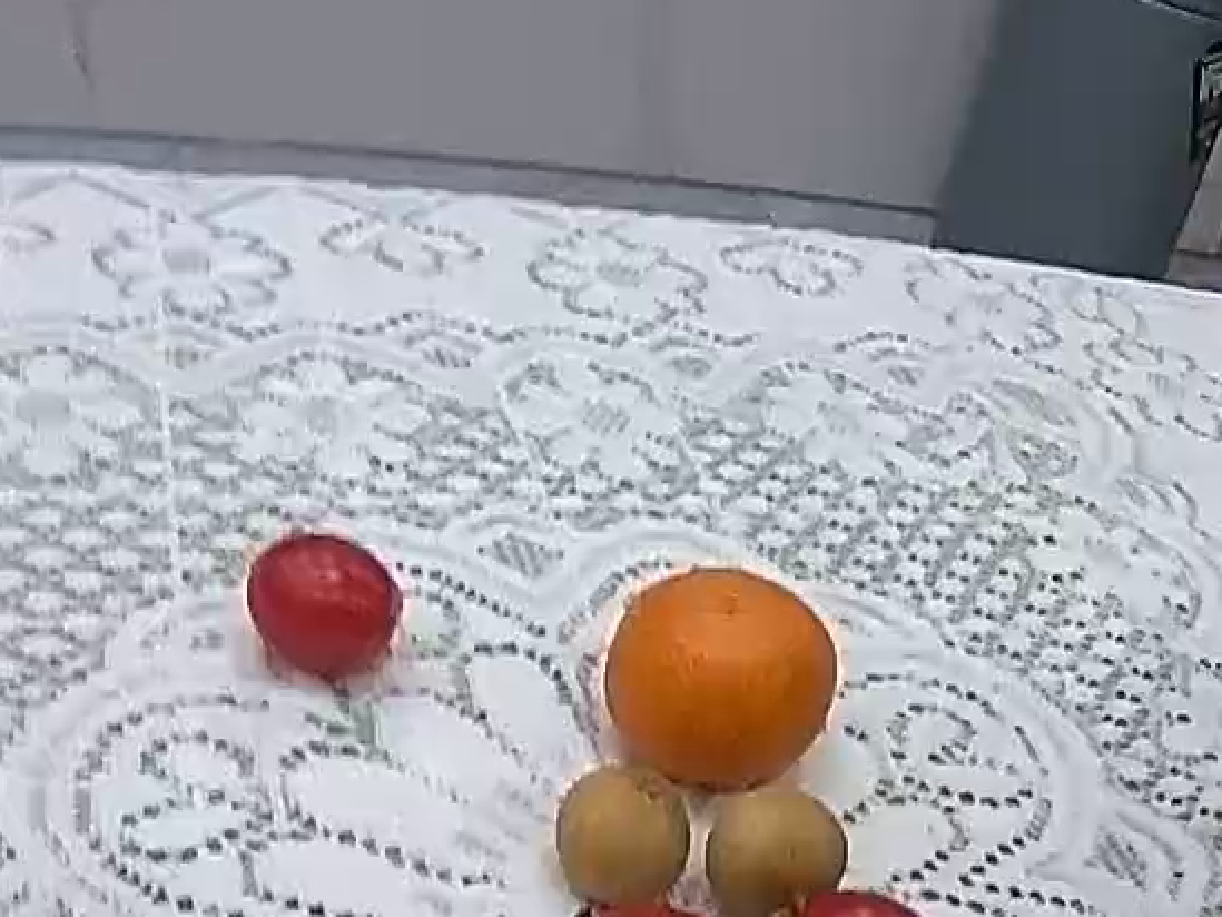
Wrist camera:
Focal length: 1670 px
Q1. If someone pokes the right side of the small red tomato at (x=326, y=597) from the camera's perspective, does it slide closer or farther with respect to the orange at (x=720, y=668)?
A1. Farther.

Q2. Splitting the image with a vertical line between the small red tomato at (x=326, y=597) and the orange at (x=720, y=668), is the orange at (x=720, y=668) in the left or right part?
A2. Right.

